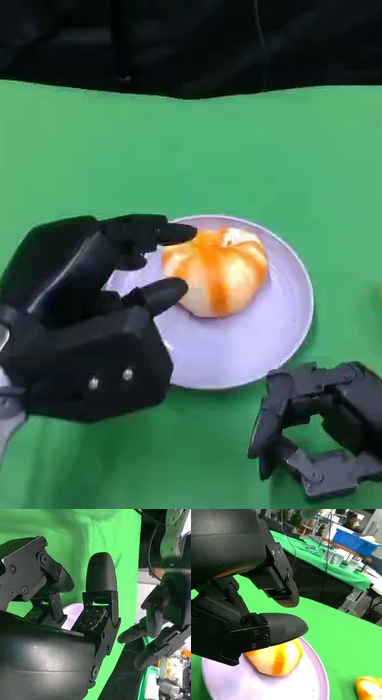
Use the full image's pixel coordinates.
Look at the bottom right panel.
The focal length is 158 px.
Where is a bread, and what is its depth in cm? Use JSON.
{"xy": [275, 658], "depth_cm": 22.7}
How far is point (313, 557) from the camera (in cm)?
82.0
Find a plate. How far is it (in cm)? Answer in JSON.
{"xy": [310, 684], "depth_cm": 25.2}
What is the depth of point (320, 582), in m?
0.874
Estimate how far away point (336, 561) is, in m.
0.872
